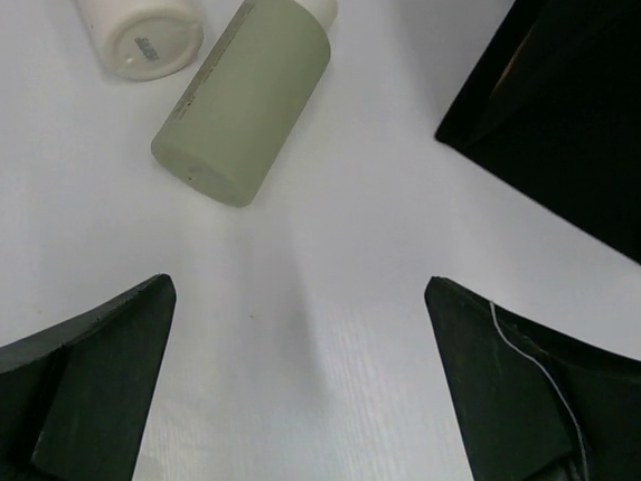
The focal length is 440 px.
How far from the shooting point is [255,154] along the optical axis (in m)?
0.252

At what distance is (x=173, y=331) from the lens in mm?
276

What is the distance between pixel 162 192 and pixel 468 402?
0.240 metres

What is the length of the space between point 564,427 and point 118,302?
10.7cm

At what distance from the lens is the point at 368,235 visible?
30.6 cm

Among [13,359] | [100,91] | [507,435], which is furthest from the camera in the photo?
[100,91]

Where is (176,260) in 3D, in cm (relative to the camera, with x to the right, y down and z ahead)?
(-9.5, 1.3, 28.5)

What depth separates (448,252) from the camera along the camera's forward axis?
312 millimetres

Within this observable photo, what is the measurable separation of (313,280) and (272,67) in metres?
0.137

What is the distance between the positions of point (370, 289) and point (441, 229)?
0.224ft

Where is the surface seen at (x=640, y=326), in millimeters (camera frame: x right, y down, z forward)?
(232, 62, 320)

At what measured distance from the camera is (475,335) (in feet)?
0.378

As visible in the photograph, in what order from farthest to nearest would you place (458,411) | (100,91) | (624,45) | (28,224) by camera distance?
(100,91), (28,224), (624,45), (458,411)

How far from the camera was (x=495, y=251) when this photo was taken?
0.317 meters

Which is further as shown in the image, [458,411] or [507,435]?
[458,411]

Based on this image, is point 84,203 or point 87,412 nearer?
point 87,412

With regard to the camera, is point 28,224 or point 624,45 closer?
point 624,45

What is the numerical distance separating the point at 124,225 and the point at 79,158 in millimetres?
58

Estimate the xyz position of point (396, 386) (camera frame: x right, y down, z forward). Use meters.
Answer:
(0.050, 0.095, 0.287)

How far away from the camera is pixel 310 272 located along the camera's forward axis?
11.62 inches

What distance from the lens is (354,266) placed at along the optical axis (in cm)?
30.0

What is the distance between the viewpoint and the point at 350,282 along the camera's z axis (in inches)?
11.72

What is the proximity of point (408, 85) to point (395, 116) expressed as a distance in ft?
0.099
